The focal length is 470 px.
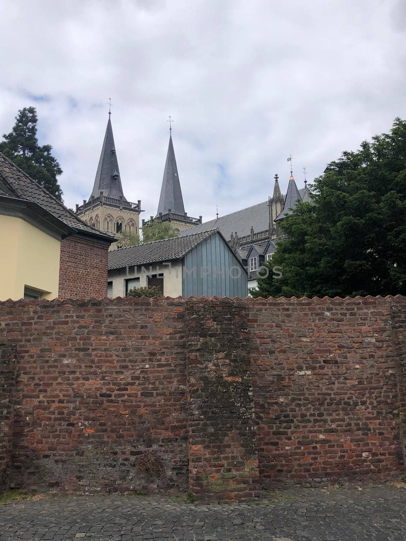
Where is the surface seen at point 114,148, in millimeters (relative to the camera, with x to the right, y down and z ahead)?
(-14358, -19663, 76250)

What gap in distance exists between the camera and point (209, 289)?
24953mm

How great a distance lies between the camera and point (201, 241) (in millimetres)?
24766

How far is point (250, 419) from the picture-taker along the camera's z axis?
22.9 ft

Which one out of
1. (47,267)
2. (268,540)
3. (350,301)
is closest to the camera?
(268,540)

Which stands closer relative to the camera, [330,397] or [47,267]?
[330,397]

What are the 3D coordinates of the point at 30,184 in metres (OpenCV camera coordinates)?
(-5.48, -2.73, 14.98)

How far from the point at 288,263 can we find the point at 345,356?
10.6 m

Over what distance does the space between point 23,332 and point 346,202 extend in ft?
37.6

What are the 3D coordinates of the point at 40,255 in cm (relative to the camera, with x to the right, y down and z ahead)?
(-438, -41, 1273)

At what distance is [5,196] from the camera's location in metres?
11.2

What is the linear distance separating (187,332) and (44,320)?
2.31 meters

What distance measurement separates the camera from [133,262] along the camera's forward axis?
25422 mm

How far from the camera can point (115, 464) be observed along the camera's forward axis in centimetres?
715

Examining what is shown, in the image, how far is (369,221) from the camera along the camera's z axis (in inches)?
583

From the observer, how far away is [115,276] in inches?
1023

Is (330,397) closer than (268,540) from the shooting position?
No

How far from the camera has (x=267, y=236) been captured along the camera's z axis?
68.4 m

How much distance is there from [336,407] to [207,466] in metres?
2.34

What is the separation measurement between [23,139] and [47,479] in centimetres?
3375

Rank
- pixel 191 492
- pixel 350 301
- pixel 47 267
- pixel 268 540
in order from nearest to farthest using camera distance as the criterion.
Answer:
pixel 268 540 < pixel 191 492 < pixel 350 301 < pixel 47 267

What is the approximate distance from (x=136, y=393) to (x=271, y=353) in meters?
2.25

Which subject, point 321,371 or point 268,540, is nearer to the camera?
point 268,540
